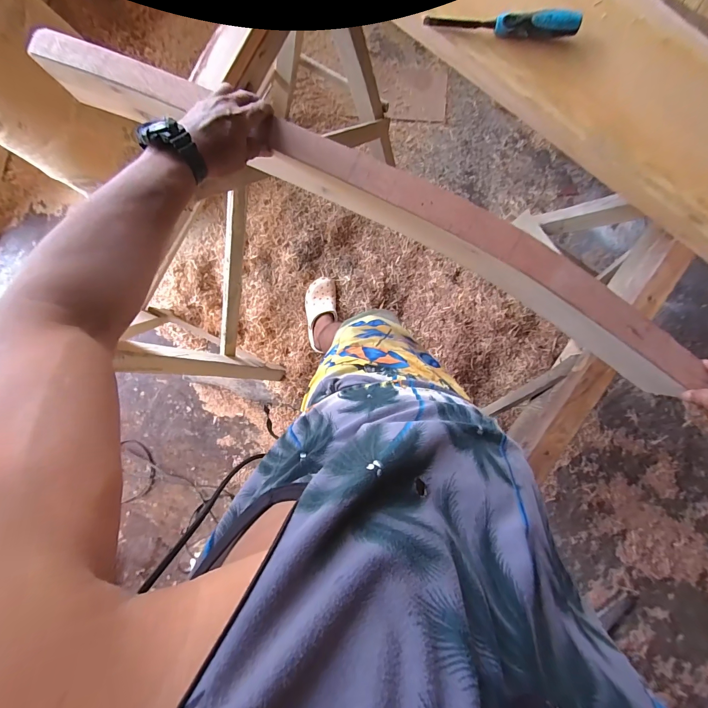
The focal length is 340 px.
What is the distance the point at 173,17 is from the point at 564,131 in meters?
1.776

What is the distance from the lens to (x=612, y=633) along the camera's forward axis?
1601mm

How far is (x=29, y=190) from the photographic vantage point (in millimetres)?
1415

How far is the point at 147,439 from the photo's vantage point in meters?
1.486

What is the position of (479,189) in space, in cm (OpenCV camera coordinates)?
(55.4, -73.4, 147.7)

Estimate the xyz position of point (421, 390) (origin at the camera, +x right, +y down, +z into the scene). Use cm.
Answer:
(7.6, 4.1, 38.8)

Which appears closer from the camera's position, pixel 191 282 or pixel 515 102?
pixel 515 102

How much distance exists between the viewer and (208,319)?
1.420 m

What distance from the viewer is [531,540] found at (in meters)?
0.266

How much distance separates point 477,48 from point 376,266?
90.5 centimetres

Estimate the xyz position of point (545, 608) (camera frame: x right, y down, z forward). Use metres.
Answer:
(0.129, 0.172, 0.237)

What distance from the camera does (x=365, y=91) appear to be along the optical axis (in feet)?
2.964

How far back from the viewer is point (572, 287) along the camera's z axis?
496mm

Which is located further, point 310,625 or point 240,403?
point 240,403

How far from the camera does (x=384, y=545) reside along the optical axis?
6.31 inches

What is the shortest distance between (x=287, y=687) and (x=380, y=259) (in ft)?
4.659

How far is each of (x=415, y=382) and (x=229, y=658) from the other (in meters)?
0.336

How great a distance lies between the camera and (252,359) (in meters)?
1.210

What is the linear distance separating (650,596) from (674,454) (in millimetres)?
656

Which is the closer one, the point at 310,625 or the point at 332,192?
the point at 310,625

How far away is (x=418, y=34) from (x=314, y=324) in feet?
3.146

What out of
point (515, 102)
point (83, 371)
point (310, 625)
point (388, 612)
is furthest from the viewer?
point (515, 102)

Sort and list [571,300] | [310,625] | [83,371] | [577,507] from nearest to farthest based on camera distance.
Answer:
[310,625] → [83,371] → [571,300] → [577,507]
